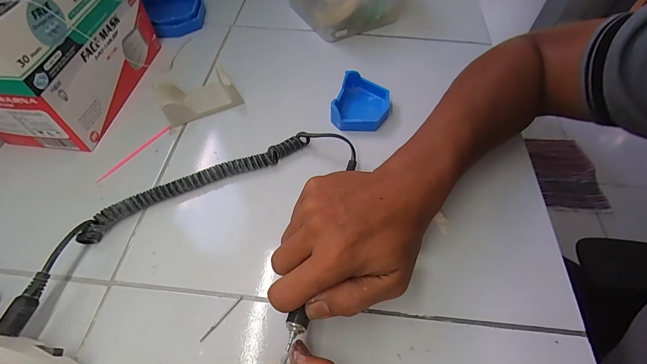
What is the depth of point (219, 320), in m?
0.263
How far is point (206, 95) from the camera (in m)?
0.376
